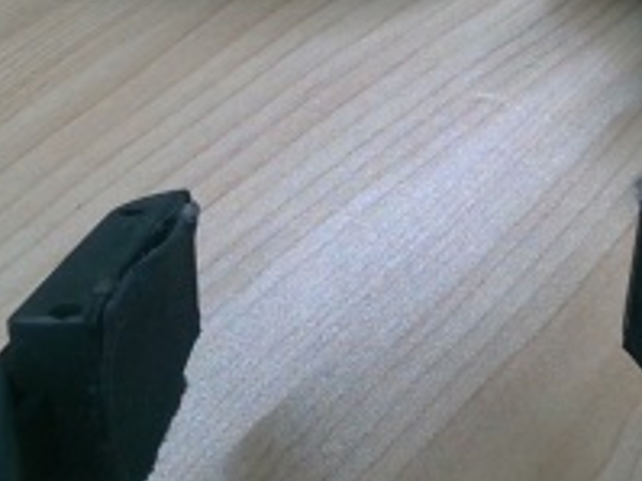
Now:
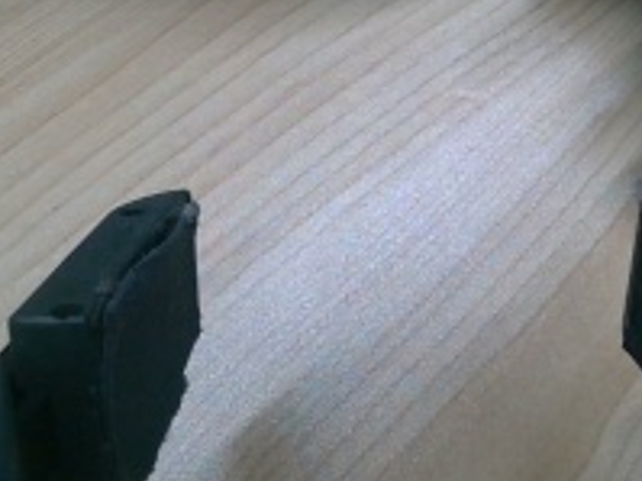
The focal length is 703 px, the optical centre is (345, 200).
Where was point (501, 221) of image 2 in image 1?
[521, 221]
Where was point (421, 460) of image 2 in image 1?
[442, 456]
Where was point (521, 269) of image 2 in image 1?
[540, 269]
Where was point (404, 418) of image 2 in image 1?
[426, 414]
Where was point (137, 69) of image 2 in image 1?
[158, 70]
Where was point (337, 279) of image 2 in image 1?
[358, 277]
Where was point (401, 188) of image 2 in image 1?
[421, 188]
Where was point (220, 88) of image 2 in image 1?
[241, 89]
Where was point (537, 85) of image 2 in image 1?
[555, 87]
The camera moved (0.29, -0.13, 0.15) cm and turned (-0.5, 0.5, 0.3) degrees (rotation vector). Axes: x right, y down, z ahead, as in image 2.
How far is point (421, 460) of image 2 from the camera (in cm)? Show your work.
Match in image 1: (442, 456)
Lens distortion: small
Without the rotation = (442, 456) rotated by (0.5, -0.5, -0.3) degrees = (437, 448)
Shift in x = 437 − 421 = 16 px
Pixels from centre = 437 − 345 = 92 px
Depth = (focal length × move right − pixels from centre × move ahead) / shift = (703 × 0.29 − 92 × 0.15) / 16 = (203.87 − 13.8) / 16 = 190.07 / 16 = 11.9 cm
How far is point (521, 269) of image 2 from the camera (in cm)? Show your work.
Match in image 1: (540, 269)
Lens distortion: small
Without the rotation = (540, 269) rotated by (0.5, -0.5, -0.3) degrees = (534, 262)
Shift in x = 534 − 521 = 13 px
Pixels from centre = 534 − 345 = 189 px
Depth = (focal length × move right − pixels from centre × move ahead) / shift = (703 × 0.29 − 189 × 0.15) / 13 = (203.87 − 28.35) / 13 = 175.52 / 13 = 13.5 cm
